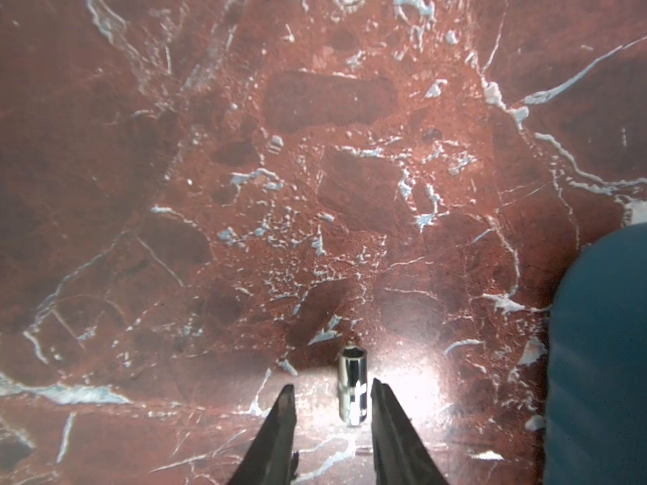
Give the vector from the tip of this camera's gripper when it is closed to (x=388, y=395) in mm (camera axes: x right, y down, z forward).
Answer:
(16, -5, -10)

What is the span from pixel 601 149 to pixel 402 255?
3.75 inches

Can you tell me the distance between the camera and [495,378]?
11.9 centimetres

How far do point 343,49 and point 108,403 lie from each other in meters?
0.167

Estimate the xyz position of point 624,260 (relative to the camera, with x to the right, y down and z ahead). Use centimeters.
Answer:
(10.3, 0.6, 8.8)

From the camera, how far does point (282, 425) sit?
0.074m

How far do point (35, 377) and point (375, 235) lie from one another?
0.151 meters

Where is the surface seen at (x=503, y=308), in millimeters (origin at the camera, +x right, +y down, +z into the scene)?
(79, 27, 116)

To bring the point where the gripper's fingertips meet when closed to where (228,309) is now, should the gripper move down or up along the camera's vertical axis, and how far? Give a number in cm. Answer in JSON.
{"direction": "up", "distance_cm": 2.4}

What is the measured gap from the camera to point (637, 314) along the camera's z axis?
0.076m

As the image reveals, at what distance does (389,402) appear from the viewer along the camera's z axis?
0.269 ft

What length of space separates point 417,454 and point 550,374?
0.087 meters

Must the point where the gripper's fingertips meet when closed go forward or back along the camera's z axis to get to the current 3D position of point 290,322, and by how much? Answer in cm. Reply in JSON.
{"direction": "forward", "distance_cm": 2.1}

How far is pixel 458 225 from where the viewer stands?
11.3 centimetres

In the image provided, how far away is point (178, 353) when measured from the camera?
11.7 cm

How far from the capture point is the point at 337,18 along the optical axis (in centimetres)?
10.6

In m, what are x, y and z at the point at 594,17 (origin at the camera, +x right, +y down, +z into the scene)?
(0.111, -0.087, 0.106)

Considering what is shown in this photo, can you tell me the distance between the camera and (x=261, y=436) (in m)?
0.070

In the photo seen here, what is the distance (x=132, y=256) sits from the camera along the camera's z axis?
11.3cm

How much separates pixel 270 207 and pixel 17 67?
0.345ft

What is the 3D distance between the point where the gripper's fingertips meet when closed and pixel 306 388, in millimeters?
27
